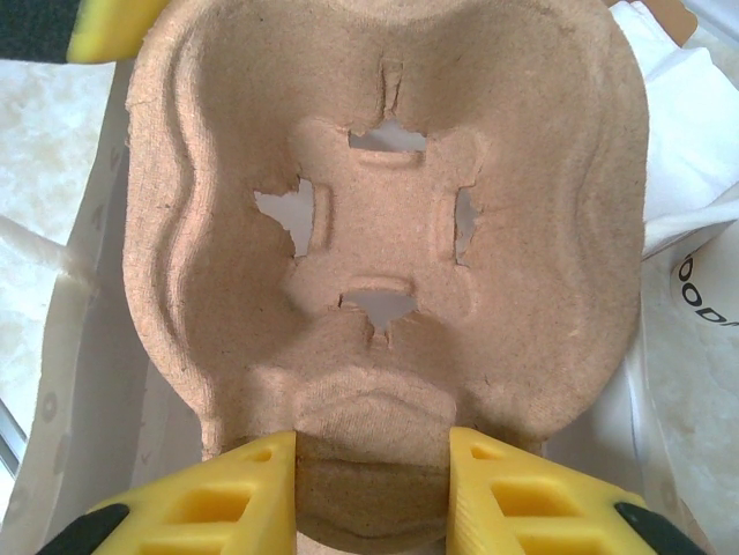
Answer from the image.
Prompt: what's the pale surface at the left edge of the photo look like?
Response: off-white with a marbled pattern

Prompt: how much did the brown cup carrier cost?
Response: i can't tell its price from the photo.

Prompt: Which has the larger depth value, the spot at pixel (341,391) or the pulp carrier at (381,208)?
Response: The pulp carrier at (381,208)

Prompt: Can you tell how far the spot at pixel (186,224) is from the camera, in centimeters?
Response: 9.0 cm

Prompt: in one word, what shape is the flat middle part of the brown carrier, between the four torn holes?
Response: square

